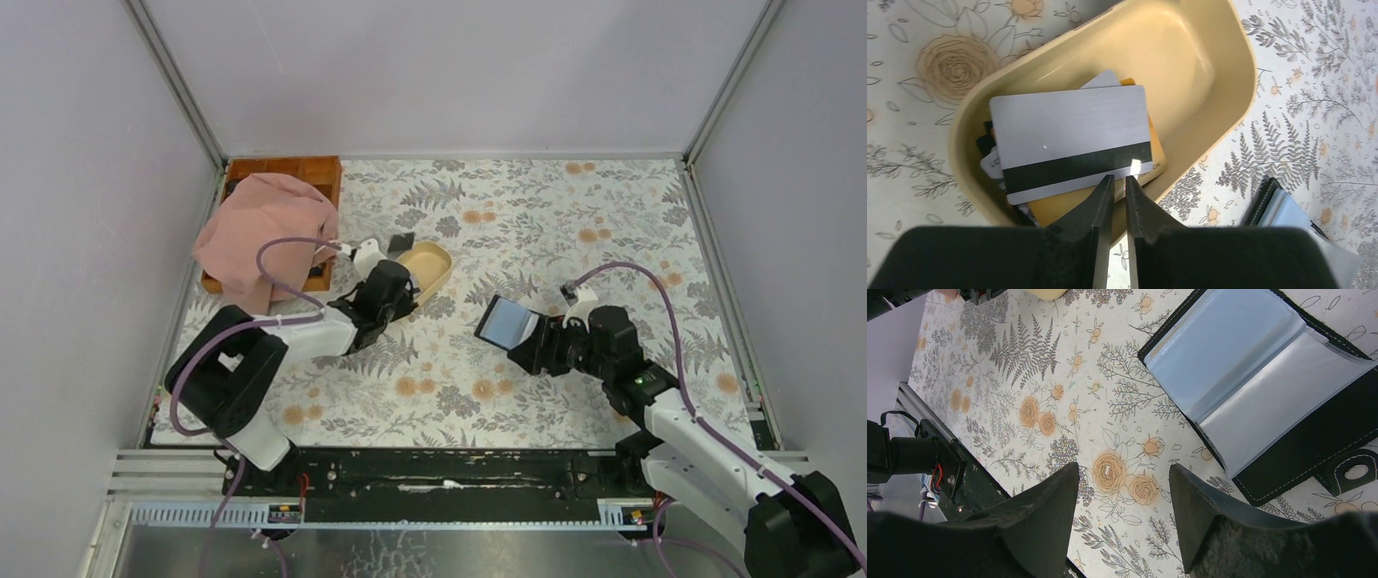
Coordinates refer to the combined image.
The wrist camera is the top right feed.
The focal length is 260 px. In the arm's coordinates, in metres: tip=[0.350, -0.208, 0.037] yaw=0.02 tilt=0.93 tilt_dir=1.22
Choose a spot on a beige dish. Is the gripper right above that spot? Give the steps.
Beige dish: at (1222, 72)
Where the gripper would land: (1119, 179)
Gap right in the picture: about 0.093 m
Gap up in the picture: about 0.075 m
Picture right, in the arm's axes = (cos(yaw), sin(yaw)) = (cos(0.02), sin(0.02)) = (1.000, 0.020)
Picture up, in the arm's axes = (-sin(yaw), cos(yaw)) = (-0.020, 1.000)
Move = gap right * picture right + gap up * picture up = 0.093 * (1.000, 0.020) + 0.075 * (-0.020, 1.000) = (0.091, 0.077) m
Target = tip + move = (0.350, -0.208) + (0.091, 0.077) = (0.441, -0.131) m
Length of the move = sqrt(0.091^2 + 0.077^2) = 0.119 m
Lined up (within 0.02 m)? 0.119 >= 0.02, so no
